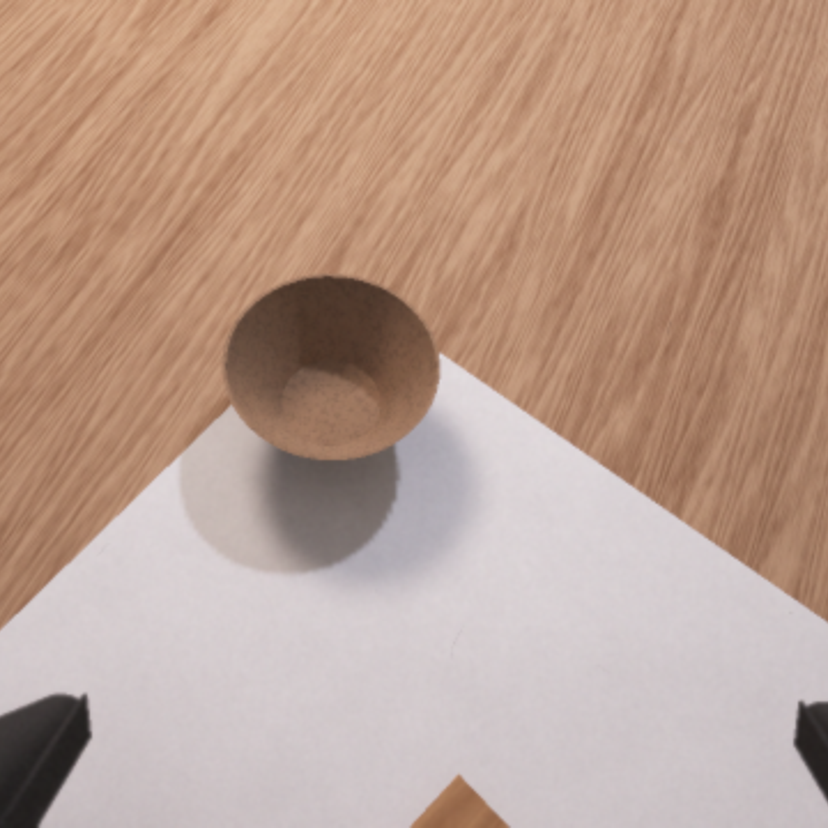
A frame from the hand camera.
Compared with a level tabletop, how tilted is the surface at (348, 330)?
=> 57 degrees
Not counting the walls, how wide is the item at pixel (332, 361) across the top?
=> 11.0 cm
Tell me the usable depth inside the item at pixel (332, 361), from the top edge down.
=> 4.4 cm
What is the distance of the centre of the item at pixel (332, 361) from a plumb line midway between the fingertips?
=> 23.6 cm
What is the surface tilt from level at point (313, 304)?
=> 58 degrees
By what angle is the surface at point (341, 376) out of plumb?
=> 89 degrees
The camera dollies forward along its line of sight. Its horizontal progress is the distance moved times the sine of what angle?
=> 29 degrees
